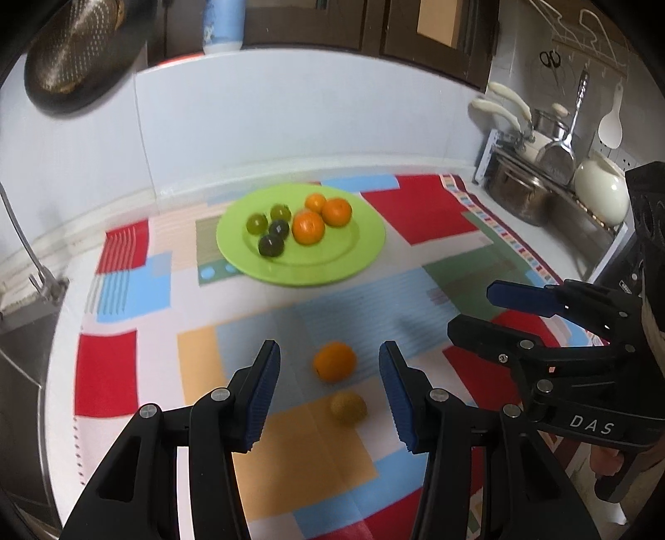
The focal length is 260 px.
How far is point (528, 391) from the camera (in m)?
0.065
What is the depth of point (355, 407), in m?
0.169
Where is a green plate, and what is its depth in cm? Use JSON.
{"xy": [347, 250], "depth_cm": 30.6}
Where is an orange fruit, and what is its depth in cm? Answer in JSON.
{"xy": [333, 362], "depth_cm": 18.8}
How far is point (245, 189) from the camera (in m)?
0.366
